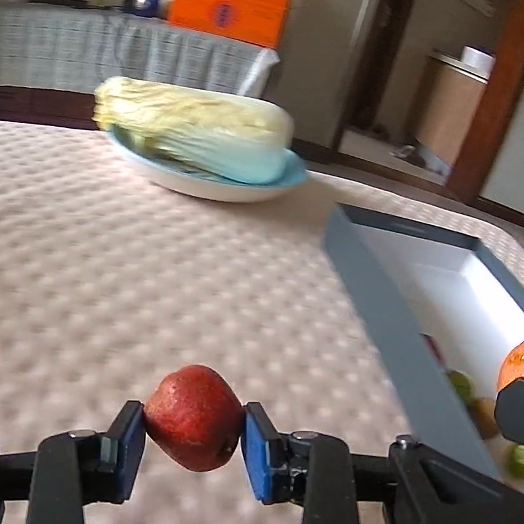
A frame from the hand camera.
To fit around the red fruit at x=193, y=413, the fingers should spread 3 centimeters.
The white plate at x=169, y=175 and the red fruit at x=193, y=413 are 29 centimeters apart.
The white plate at x=169, y=175 has a depth from the camera of 39 centimeters.
